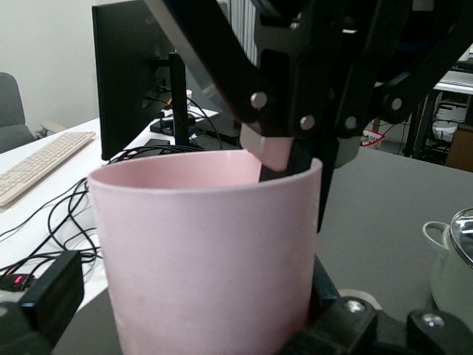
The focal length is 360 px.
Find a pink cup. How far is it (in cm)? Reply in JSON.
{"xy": [207, 247], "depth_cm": 9.3}
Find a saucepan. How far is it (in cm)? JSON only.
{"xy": [470, 266], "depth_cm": 50.6}
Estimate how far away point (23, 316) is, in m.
0.11
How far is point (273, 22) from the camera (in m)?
0.12
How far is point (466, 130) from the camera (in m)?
2.39
